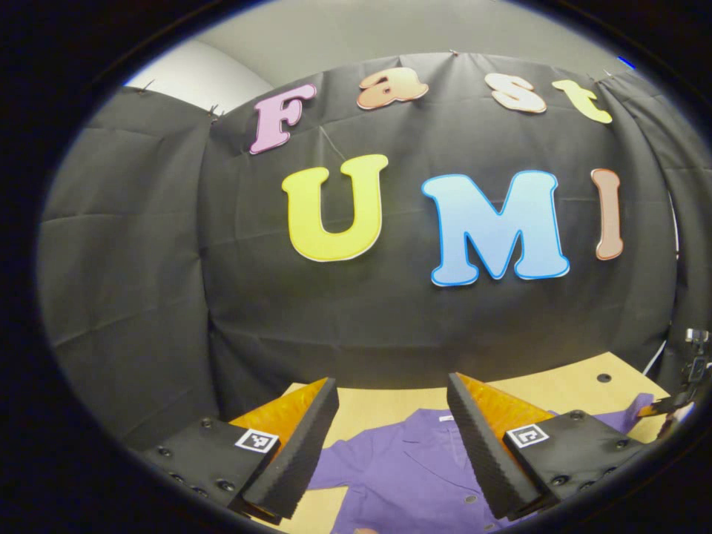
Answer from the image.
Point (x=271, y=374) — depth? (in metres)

0.884 meters

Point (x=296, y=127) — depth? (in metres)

0.786 meters

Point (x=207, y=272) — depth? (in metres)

0.952 meters

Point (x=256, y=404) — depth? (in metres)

0.960 meters

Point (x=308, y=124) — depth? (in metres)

0.767 meters

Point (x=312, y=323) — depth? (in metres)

0.784 meters

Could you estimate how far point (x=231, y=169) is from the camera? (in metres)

0.908 meters

